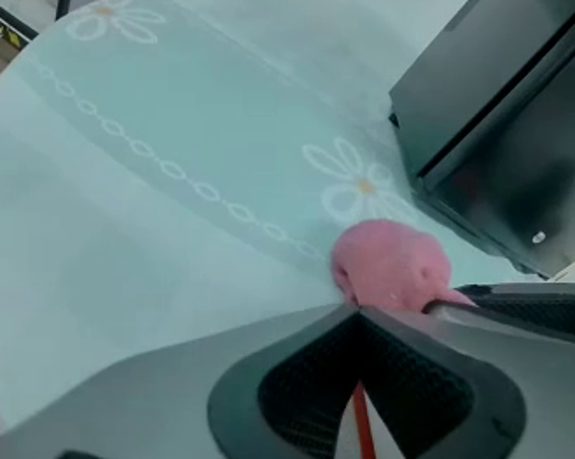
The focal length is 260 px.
(1) Is pixel 173,149 nearer the camera than the cloth at 392,262 is?
Solution: No.
(2) Can you measure the cloth at 392,262 to pixel 203,163? Report lengths in m. No need to be exact.
Solution: 0.15 m.
(3) From the camera, how far is pixel 226,133? Report lengths in m. No need to be exact.
Solution: 0.22 m.
(4) What depth does the camera see pixel 537,135 at? Report lengths in m. No need to be exact.
Solution: 0.19 m.
(5) What's the distance from my viewpoint to pixel 439,398? Report lengths in m. No need to be exact.
Solution: 0.06 m.
(6) How far is pixel 561,4 from where the picture was taken? Report lengths in m. No need to be exact.
Solution: 0.11 m.
